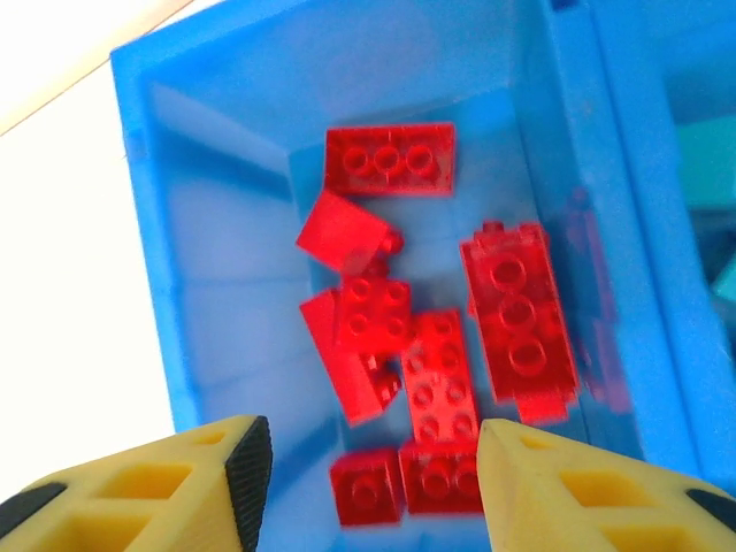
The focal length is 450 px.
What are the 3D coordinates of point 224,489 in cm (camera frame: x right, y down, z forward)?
(-2.1, 3.2, 6.8)

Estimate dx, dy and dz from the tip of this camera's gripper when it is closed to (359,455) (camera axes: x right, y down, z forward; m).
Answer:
(-0.005, 0.059, 0.138)

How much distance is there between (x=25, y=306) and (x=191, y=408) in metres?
0.256

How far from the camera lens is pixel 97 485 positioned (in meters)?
0.063

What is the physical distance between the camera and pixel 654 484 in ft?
0.209

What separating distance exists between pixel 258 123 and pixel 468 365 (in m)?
0.155

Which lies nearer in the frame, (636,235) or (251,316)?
(636,235)

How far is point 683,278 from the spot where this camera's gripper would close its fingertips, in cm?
8.4

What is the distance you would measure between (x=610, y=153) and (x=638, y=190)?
1.2cm

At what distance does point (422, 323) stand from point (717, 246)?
4.97 inches

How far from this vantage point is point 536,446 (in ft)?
0.253

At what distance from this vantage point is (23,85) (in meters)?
0.303

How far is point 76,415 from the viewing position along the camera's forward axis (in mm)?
312

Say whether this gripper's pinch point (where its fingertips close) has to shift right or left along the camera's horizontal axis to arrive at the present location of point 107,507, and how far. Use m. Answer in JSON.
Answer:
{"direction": "left", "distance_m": 0.035}

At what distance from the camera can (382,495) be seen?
220 millimetres

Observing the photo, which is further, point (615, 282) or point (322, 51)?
point (322, 51)

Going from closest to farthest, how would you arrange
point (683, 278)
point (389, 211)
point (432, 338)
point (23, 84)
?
point (683, 278), point (432, 338), point (389, 211), point (23, 84)

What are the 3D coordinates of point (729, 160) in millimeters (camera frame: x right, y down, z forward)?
(137, -43, 168)

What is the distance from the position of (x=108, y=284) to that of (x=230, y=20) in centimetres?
22.0

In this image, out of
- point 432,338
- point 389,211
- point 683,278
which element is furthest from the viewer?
point 389,211

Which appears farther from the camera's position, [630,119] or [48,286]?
[48,286]

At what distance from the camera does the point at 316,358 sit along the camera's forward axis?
24.2 cm

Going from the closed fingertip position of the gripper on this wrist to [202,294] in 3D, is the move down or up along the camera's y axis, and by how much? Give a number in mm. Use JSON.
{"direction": "up", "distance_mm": 27}

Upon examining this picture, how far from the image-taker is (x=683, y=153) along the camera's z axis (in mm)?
180

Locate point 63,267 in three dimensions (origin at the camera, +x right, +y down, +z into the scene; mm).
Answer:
(-211, -6, 313)

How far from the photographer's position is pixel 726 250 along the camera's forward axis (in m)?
0.181

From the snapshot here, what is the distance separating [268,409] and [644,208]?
0.154 meters
